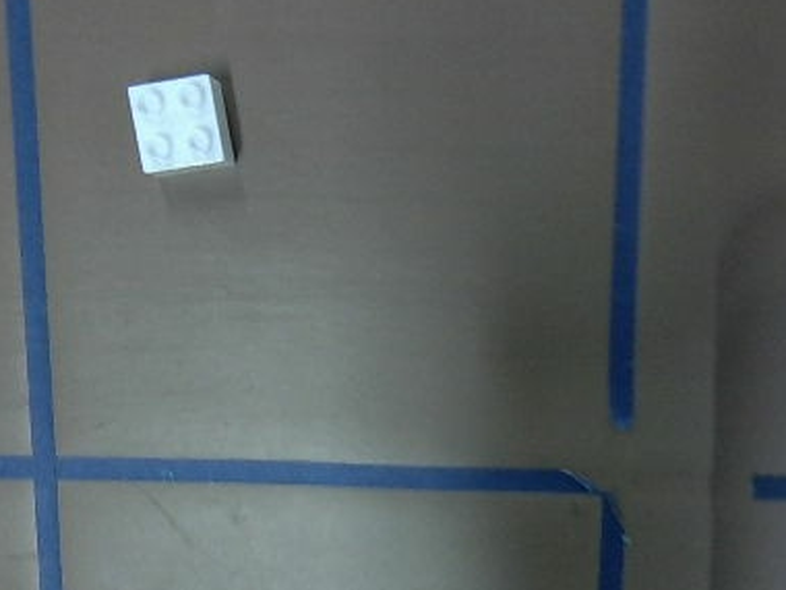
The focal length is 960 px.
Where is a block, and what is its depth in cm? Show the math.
Position in the image: (183, 129)
Edges: (134, 132), (226, 117)
Size in the image = sqrt((226 - 134)**2 + (132 - 117)**2) = 93 px
Actual size ~ 3.2 cm
Depth = focal length * actual size / size in the image = 960 * 3.2 / 93 = 33.0 cm
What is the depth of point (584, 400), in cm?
32.8
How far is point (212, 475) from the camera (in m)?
0.34
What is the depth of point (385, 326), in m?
0.33
